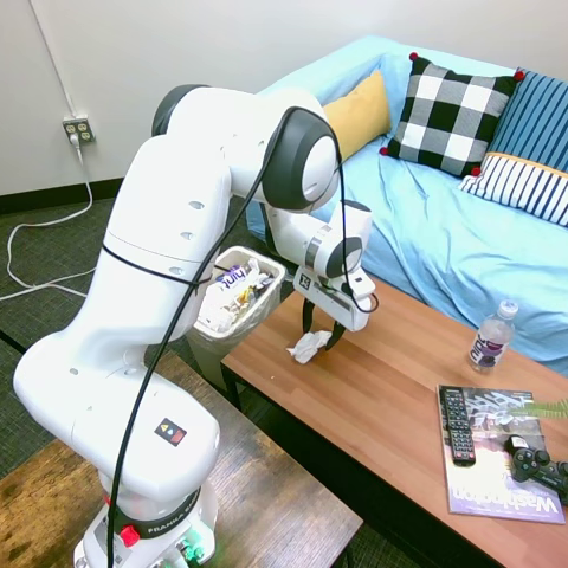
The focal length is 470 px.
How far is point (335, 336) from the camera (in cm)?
103.0
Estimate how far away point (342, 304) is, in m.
0.987
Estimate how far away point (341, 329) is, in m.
1.020
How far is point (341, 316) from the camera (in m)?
0.993
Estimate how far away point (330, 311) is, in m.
1.014
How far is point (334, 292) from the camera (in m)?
0.997
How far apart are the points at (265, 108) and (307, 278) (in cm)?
60.5
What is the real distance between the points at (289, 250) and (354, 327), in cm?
22.4
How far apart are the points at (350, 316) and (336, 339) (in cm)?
8.9
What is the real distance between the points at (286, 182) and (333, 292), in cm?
56.2
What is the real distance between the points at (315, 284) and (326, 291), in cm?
3.4
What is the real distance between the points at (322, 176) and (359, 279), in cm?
51.0
